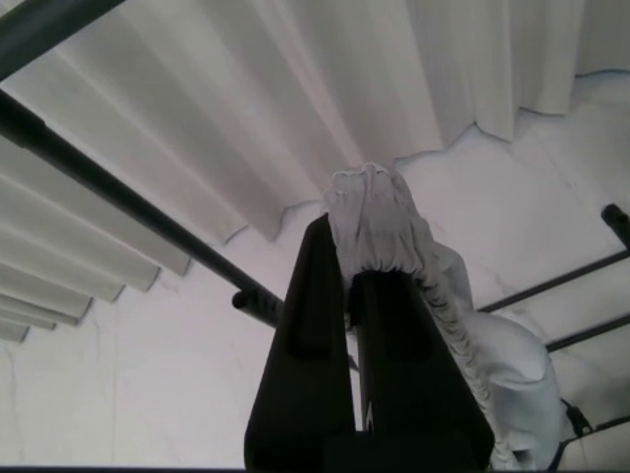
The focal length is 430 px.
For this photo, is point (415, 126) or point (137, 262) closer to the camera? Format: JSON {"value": "point (415, 126)"}
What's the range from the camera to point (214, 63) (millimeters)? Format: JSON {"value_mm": 976}
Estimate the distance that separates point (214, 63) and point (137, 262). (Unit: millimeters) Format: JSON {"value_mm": 830}
